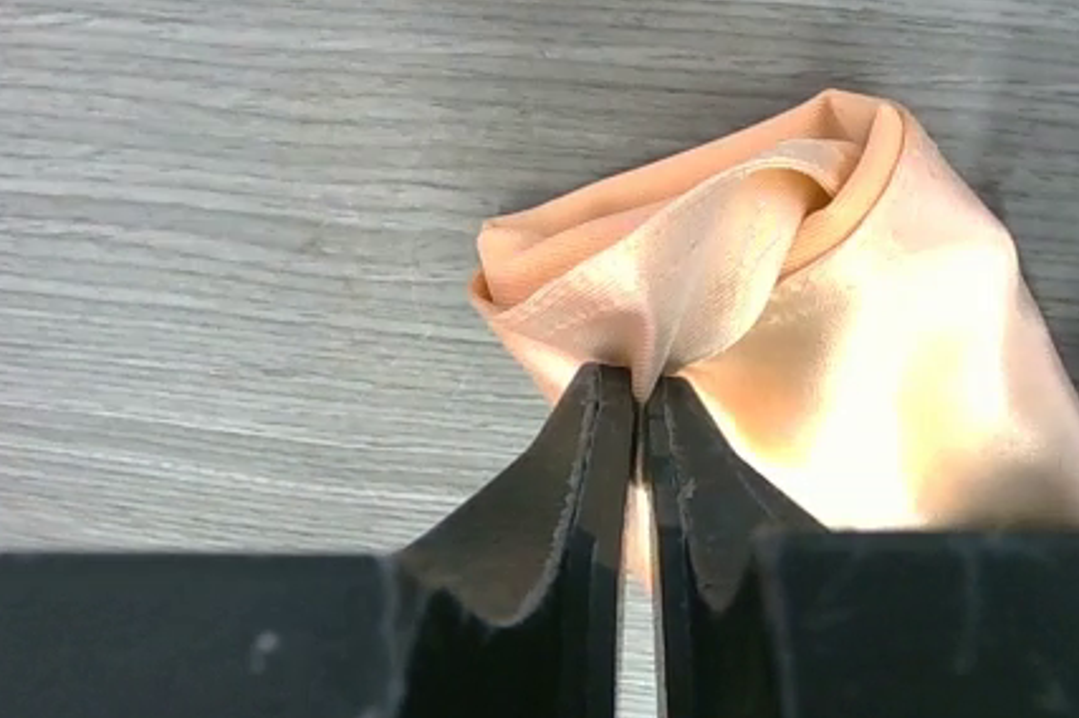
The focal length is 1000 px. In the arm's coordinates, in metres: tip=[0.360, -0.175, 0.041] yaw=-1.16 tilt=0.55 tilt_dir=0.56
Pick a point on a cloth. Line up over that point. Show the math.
Cloth: at (857, 327)
Where the gripper would land: (634, 397)
Error right in the image ≈ 0.033 m
Error up in the image ≈ 0.011 m
Image right, in the arm's axes = (cos(yaw), sin(yaw)) = (cos(-1.16), sin(-1.16)) = (0.399, -0.917)
Image up, in the arm's axes = (-sin(yaw), cos(yaw)) = (0.917, 0.399)
Move = error right · image right + error up · image up = 0.033 · (0.399, -0.917) + 0.011 · (0.917, 0.399) = (0.023, -0.026) m
Goal = tip + move = (0.360, -0.175) + (0.023, -0.026) = (0.383, -0.201) m
Length of the move = √(0.023² + (-0.026)²) = 0.035 m
Lined up to begin with (within 0.02 m)? 0.035 ≥ 0.02, so no
